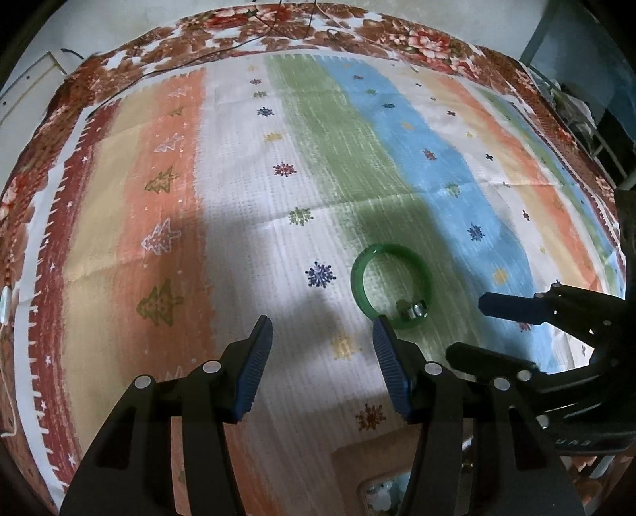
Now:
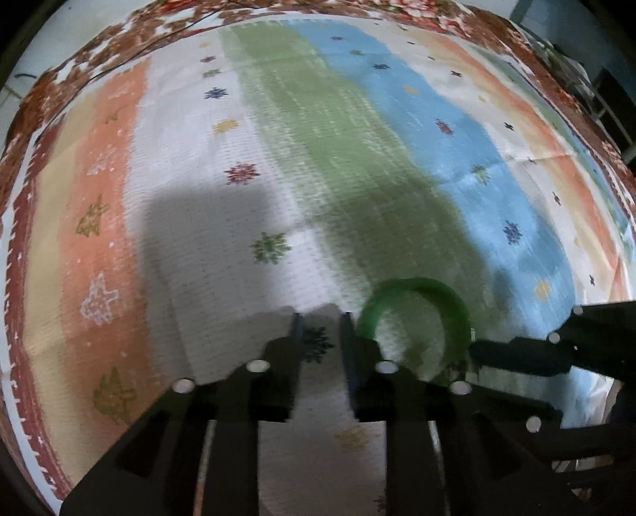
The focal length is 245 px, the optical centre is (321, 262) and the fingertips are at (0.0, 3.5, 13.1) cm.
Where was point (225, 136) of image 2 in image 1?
[273, 144]
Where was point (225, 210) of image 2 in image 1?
[271, 190]
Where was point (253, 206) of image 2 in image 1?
[290, 190]
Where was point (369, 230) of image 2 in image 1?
[364, 213]
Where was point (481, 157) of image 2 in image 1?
[455, 177]
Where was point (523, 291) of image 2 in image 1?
[481, 273]
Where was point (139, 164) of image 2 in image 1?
[207, 151]
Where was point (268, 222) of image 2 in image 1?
[300, 201]
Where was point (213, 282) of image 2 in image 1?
[260, 233]
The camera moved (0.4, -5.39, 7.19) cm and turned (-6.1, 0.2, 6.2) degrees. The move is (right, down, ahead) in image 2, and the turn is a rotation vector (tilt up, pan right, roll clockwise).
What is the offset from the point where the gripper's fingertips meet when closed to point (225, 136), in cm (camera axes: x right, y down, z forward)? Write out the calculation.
Match in image 1: (273, 144)
Lens distortion: too large to triangulate
Depth ≈ 16.3 cm
Right of the camera ≈ -7.5 cm
Down from the camera ≈ -9.9 cm
From the fingertips = (right, down, depth) - fingertips = (-7.5, -9.9, 16.3) - (0.0, 3.5, 13.1) = (-7.5, -13.4, 3.2) cm
Would closing now pinch that exact spot? no
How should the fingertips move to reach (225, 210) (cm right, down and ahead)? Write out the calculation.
Match in image 1: (271, 190)
Lens distortion: small
Without the rotation = (271, 190) rotated by (6.1, -0.2, -6.2) degrees = (259, 167)
Shift in y = 167 - 210 = -43 px
Pixels from centre = 167 - 262 = -95 px
Depth = (focal length × move down - pixels from centre × move ahead) / shift = (245 × (-5.39) - (-95) × 7.19) / (-43) = (-1320.55 - (-683.05)) / (-43) = -637.5 / (-43) = 14.8 cm
Right of the camera ≈ -6.3 cm
Down from the camera ≈ -3.4 cm
From the fingertips = (right, down, depth) - fingertips = (-6.3, -3.4, 14.8) - (0.0, 3.5, 13.1) = (-6.3, -6.9, 1.7) cm
Would closing now pinch that exact spot? no
